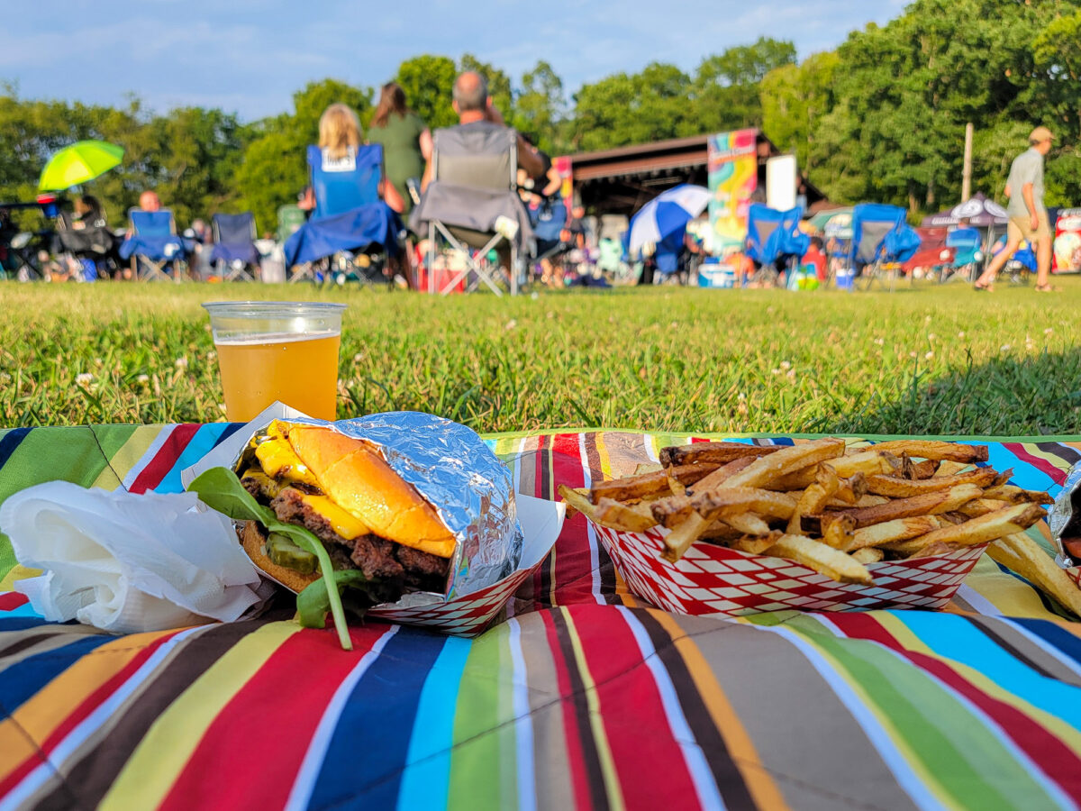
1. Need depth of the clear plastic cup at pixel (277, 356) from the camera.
20.4 in.
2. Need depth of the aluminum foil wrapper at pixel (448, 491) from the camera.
14.4 in.
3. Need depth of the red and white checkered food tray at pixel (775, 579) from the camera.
13.8 in.
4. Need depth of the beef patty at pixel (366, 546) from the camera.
13.6 in.
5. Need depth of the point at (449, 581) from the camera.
13.7 in.
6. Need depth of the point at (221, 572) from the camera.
14.2 in.
